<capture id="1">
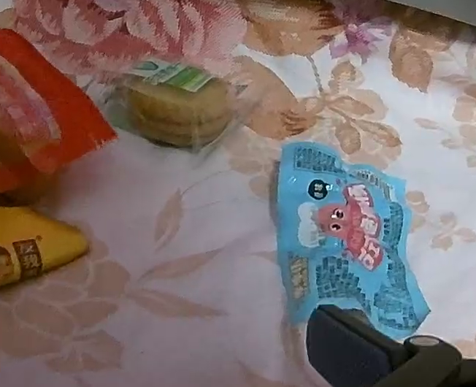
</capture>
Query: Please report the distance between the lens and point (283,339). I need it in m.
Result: 0.175 metres, roughly.
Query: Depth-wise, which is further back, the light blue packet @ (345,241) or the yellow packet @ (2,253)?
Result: The light blue packet.
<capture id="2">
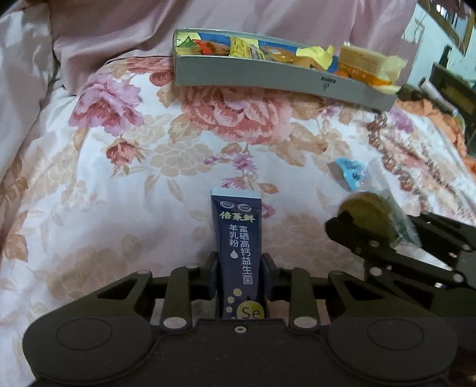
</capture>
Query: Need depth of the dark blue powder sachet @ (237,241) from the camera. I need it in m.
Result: It's 0.148 metres away.
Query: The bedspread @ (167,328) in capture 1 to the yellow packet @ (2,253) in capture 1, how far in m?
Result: Best guess: 0.060 metres.
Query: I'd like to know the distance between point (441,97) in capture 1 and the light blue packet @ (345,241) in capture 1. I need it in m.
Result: It comes to 0.149 metres.
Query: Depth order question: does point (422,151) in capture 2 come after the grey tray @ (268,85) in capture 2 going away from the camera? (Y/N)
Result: Y.
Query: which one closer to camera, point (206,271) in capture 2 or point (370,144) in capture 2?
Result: Point (206,271) in capture 2, I think.
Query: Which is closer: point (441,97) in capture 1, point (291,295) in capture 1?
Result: It's point (291,295) in capture 1.
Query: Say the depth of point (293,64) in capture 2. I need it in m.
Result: Close to 0.206 metres.
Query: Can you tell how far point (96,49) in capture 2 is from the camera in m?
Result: Approximately 0.233 metres.
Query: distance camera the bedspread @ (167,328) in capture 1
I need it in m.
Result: Estimated at 0.168 metres.
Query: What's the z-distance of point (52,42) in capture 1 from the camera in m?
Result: Around 0.289 metres.
